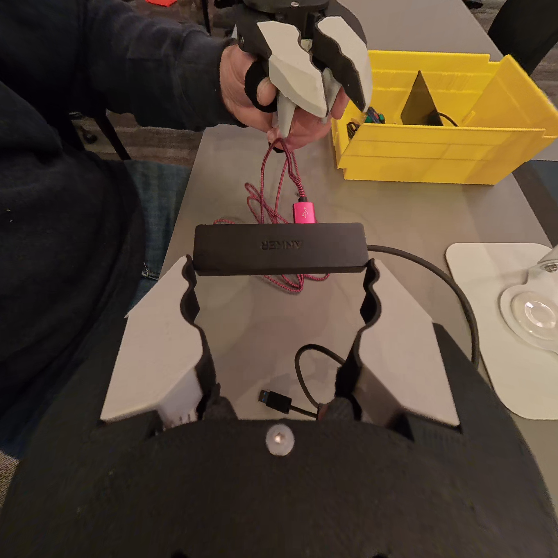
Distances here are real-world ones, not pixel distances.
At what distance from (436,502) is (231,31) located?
3.083m

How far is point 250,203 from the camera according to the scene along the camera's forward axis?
15.05 inches

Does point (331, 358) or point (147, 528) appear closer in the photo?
point (147, 528)

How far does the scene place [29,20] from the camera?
0.248 m

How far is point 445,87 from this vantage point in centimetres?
44.1

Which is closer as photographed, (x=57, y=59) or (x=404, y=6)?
(x=57, y=59)

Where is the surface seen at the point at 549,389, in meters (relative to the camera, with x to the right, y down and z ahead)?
(0.304, 0.124, 0.263)

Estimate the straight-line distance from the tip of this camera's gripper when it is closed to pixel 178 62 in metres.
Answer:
0.280

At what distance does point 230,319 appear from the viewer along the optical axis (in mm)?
297

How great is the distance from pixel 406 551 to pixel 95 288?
0.348m

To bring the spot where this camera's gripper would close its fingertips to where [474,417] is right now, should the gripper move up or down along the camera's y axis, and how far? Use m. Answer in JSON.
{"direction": "down", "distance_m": 0.049}

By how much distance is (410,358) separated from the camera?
72mm

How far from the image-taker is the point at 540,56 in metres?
0.757

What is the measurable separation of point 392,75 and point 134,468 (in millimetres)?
606

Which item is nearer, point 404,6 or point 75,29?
point 75,29

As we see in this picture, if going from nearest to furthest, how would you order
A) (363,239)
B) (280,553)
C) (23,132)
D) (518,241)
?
(280,553) → (363,239) → (23,132) → (518,241)

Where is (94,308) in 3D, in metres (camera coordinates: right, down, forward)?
(-0.228, 0.036, 0.290)

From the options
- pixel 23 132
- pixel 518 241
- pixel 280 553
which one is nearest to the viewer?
pixel 280 553

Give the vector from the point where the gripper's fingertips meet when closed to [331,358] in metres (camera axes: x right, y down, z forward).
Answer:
(0.062, 0.109, 0.126)

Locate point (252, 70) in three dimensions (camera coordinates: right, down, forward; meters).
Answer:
(-0.021, -0.168, 0.189)

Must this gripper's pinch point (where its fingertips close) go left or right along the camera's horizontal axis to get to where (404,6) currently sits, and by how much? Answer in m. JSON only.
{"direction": "right", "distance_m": 0.420}

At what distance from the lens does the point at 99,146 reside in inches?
58.63

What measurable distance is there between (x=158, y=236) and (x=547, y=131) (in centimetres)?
59.2

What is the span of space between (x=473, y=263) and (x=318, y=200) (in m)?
0.244

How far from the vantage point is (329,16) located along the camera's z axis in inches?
7.31

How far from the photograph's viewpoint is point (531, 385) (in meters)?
0.265

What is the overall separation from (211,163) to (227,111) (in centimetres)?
15.6
